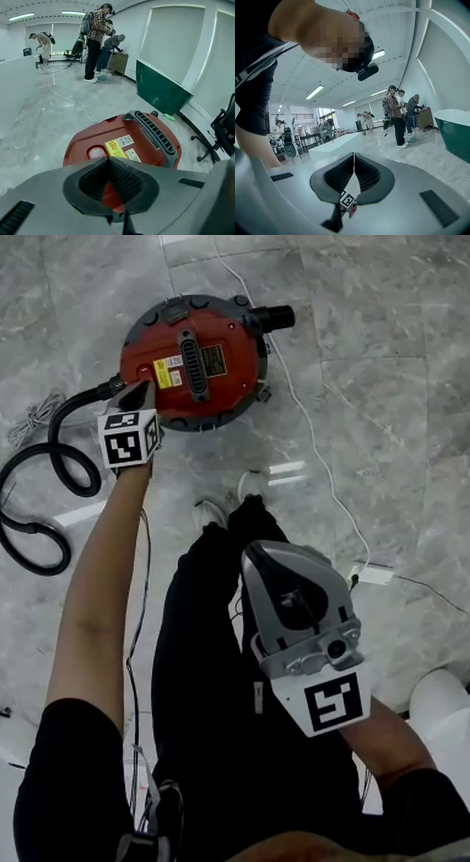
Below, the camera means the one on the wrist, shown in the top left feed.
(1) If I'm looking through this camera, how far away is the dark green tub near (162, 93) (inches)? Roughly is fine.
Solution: 48 inches
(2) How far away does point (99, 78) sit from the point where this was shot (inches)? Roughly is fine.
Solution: 73 inches
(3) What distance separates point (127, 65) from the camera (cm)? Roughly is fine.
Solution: 253 centimetres
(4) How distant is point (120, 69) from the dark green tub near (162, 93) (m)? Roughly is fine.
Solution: 1.99 metres
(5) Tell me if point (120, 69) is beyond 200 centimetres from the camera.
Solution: yep
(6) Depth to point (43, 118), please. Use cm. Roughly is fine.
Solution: 57 centimetres
